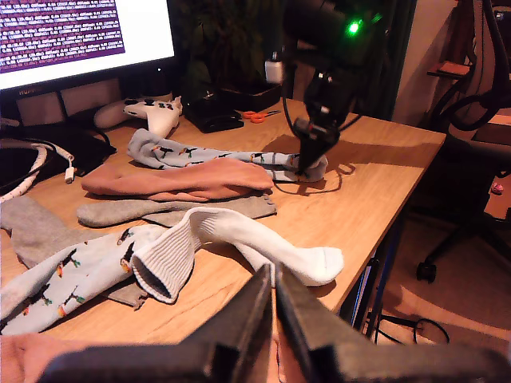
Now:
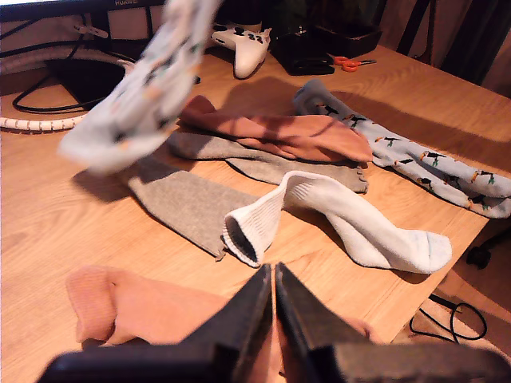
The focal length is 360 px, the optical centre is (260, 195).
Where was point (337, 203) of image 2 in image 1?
[240, 232]
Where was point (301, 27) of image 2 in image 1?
[208, 91]
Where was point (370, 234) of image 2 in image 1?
[276, 255]
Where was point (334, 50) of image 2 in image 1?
[241, 107]
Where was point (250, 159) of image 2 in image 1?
[166, 212]
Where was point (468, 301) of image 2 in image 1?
[426, 316]
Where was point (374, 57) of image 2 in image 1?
[278, 107]
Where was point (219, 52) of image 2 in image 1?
[134, 123]
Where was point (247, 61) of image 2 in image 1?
[159, 127]
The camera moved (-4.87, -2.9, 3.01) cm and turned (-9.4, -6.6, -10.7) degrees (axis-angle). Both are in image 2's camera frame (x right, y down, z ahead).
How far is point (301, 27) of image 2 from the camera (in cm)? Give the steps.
In image 1: (208, 91)
Lens distortion: small
Corrected for the turn = (208, 91) rotated by (9.4, 6.6, 10.7) degrees = (275, 20)
Parallax in x = 275 - 301 = -26 px
Pixels from centre = 275 - 260 = 15 px
Depth = (focal length · move right - pixels from centre · move ahead) / parallax = (360 · (-4.87) - 15 · 3.01) / (-26) = (-1753.2 - 45.15) / (-26) = -1798.35 / (-26) = 69.2 cm
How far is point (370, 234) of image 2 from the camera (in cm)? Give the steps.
In image 1: (276, 255)
Lens distortion: small
Corrected for the turn = (276, 255) rotated by (9.4, 6.6, 10.7) degrees = (311, 202)
Parallax in x = 311 - 370 = -59 px
Pixels from centre = 311 - 260 = 51 px
Depth = (focal length · move right - pixels from centre · move ahead) / parallax = (360 · (-4.87) - 51 · 3.01) / (-59) = (-1753.2 - 153.51) / (-59) = -1906.71 / (-59) = 32.3 cm
